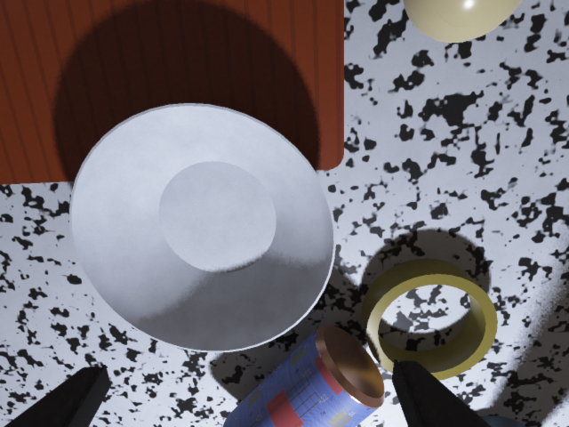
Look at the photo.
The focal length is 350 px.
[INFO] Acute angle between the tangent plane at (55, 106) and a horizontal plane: 0 deg
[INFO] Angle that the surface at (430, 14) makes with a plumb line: 26 deg
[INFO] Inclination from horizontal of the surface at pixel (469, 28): 62 deg
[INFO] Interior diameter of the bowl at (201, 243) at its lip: 16.2 cm
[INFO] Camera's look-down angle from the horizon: 71 deg
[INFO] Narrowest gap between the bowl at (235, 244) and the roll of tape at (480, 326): 5.0 cm
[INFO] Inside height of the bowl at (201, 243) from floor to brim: 4.2 cm
